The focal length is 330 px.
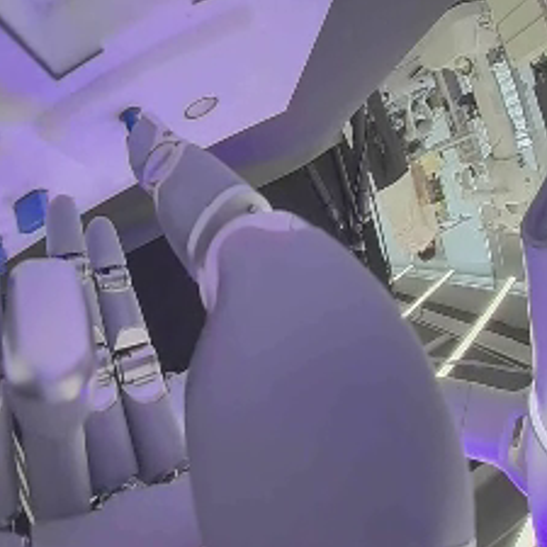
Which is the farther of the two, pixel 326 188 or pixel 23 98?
pixel 326 188

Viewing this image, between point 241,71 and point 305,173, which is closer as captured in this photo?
point 241,71

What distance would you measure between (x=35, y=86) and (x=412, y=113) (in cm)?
385.1

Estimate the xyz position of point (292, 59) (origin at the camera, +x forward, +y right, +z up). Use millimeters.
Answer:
(208, 17, 116)

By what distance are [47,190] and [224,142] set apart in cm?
17.2

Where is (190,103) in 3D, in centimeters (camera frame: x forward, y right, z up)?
(18.6, -4.8, 8.4)

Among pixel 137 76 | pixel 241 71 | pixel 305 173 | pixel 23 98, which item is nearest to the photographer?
pixel 23 98

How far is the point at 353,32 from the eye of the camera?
0.213 meters

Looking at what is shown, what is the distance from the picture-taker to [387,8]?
19.9 centimetres

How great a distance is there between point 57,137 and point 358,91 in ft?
1.098

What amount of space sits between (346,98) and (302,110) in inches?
3.00

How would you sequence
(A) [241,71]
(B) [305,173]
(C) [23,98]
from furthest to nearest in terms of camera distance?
(B) [305,173] > (A) [241,71] > (C) [23,98]

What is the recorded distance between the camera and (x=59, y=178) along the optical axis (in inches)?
6.74

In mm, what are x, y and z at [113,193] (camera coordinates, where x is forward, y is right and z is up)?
(271, -145, 61)

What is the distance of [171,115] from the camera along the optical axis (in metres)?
0.185

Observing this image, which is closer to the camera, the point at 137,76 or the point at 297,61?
the point at 137,76

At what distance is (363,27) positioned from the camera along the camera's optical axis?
21.3cm

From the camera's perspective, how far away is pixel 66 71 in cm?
8.0

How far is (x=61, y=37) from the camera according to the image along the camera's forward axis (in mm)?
68

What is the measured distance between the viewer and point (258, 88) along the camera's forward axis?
0.739 ft

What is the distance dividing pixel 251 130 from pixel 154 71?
0.614 ft

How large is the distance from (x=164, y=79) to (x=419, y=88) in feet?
12.577

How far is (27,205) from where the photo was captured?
0.160 m
